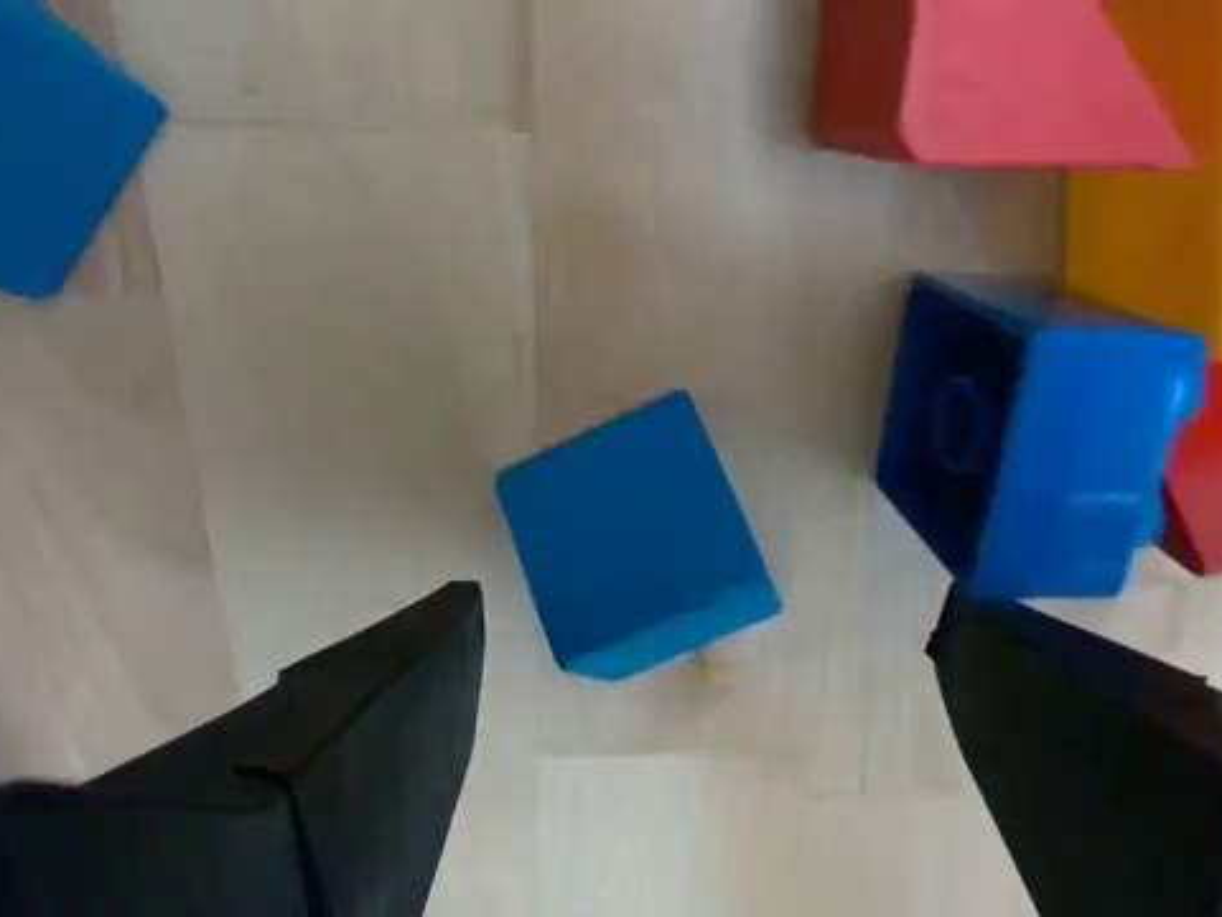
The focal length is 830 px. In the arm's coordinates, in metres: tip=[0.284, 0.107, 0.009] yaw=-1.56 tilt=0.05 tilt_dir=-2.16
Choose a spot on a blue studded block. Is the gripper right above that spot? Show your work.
Blue studded block: pixel (1042, 447)
Going straight down, the gripper lands at: (715, 602)
Error right in the image ~ 0.034 m
Error up in the image ~ 0.025 m
Image right, in the arm's axes = (cos(yaw), sin(yaw)) = (cos(-1.56), sin(-1.56)) = (0.011, -1.000)
Image up, in the arm's axes = (-sin(yaw), cos(yaw)) = (1.000, 0.011)
Move = error right * image right + error up * image up = 0.034 * (0.011, -1.000) + 0.025 * (1.000, 0.011) = (0.025, -0.034) m
Goal = tip + move = (0.284, 0.107) + (0.025, -0.034) = (0.309, 0.073) m
Length of the move = sqrt(0.025**2 + (-0.034)**2) = 0.042 m
Lined up (within 0.02 m)? 0.042 >= 0.02, so no
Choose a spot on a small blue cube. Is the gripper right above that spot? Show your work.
Small blue cube: pixel (635, 533)
Going straight down, the gripper lands at: (715, 602)
Error right in the image ~ -0.010 m
Error up in the image ~ 0.007 m
Image right, in the arm's axes = (cos(yaw), sin(yaw)) = (cos(-1.56), sin(-1.56)) = (0.011, -1.000)
Image up, in the arm's axes = (-sin(yaw), cos(yaw)) = (1.000, 0.011)
Move = error right * image right + error up * image up = -0.010 * (0.011, -1.000) + 0.007 * (1.000, 0.011) = (0.007, 0.010) m
Goal = tip + move = (0.284, 0.107) + (0.007, 0.010) = (0.291, 0.117) m
Length of the move = sqrt(0.007**2 + 0.010**2) = 0.012 m
Lined up (within 0.02 m)? 0.012 < 0.02, so yes
